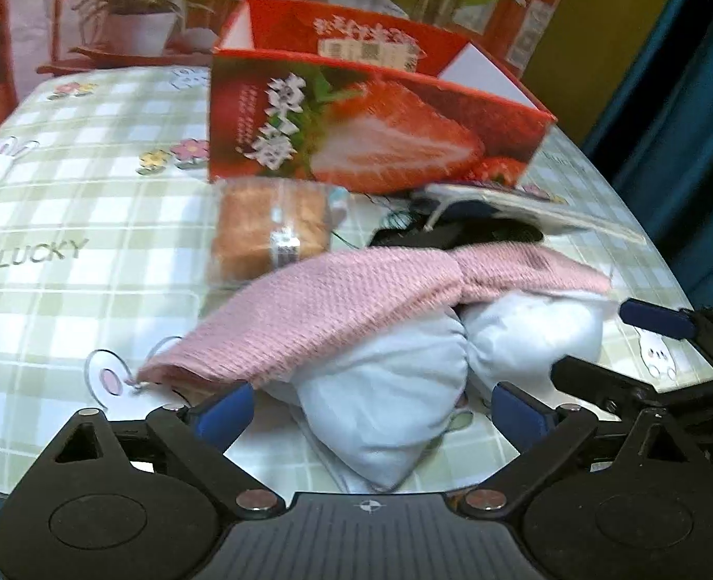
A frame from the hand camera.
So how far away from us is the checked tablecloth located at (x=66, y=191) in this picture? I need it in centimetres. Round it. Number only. 26
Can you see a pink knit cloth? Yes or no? Yes.
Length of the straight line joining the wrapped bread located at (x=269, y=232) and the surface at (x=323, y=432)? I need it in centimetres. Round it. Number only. 12
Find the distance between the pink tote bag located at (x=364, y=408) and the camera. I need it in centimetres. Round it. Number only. Pink tote bag not visible.
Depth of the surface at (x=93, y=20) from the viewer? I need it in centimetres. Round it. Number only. 44
